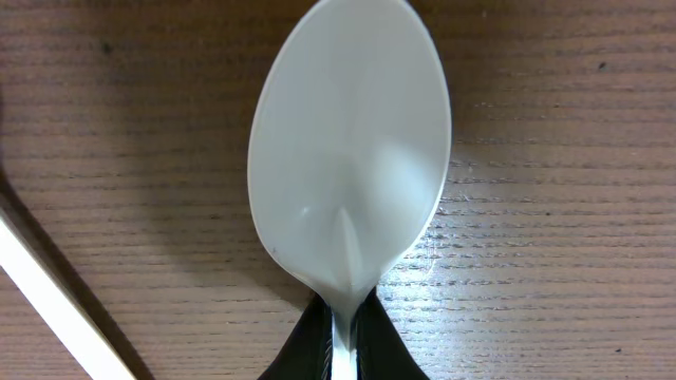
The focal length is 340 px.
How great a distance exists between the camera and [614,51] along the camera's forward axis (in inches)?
2.53

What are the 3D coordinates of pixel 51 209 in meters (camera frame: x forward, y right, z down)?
(0.080, -0.068, 0.004)

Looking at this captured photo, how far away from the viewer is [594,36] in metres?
0.063

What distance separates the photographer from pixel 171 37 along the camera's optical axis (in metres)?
0.062

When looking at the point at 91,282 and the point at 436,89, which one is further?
the point at 91,282

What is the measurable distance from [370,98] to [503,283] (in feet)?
0.206

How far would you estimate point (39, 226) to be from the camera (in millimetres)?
82

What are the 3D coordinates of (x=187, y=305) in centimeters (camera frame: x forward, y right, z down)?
(9.5, -4.3, 3.2)

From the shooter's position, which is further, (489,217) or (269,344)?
(269,344)

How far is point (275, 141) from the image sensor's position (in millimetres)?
71

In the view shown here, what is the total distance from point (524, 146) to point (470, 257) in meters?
0.031

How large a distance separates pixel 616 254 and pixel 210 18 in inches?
4.29

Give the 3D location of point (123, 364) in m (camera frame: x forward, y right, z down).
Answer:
(0.102, -0.065, 0.052)

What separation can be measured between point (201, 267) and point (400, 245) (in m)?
0.051

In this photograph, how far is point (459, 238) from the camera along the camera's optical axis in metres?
0.084

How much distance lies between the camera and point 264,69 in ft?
0.214

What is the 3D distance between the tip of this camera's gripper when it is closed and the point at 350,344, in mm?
9

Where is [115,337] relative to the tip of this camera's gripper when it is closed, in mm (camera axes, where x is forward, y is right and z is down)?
(5, -66, 10)

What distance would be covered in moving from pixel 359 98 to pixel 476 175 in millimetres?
32

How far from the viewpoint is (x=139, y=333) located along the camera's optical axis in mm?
100

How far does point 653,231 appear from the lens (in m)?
0.084

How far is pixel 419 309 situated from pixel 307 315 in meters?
0.035

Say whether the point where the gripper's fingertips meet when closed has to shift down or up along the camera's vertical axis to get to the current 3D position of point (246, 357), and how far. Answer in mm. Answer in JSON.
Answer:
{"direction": "down", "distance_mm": 18}

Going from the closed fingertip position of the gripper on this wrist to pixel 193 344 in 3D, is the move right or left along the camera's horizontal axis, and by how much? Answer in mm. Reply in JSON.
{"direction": "left", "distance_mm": 43}

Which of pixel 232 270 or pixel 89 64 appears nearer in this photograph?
pixel 89 64
